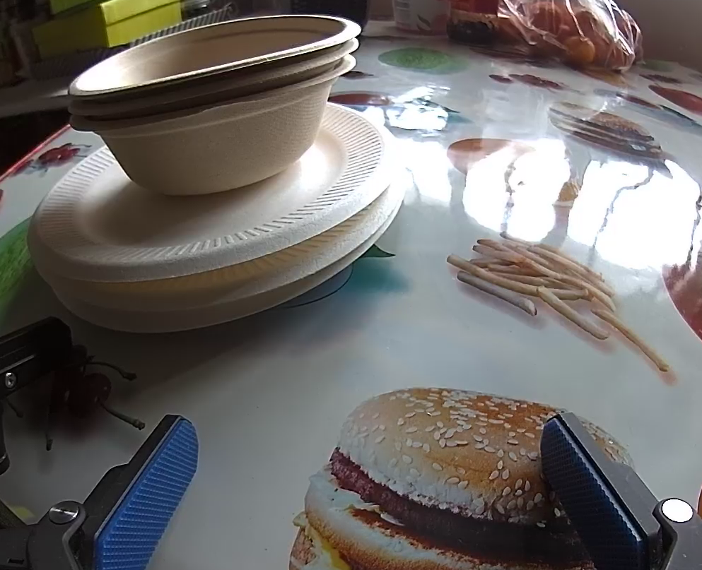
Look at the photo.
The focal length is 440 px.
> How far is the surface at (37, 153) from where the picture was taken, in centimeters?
28.7 centimeters
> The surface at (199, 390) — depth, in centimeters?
12.9 centimeters
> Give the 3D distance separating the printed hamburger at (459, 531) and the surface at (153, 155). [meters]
0.157 meters
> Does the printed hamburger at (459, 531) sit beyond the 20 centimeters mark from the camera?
No
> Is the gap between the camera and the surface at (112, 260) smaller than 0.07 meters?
No
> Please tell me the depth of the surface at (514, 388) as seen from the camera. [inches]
4.9 inches
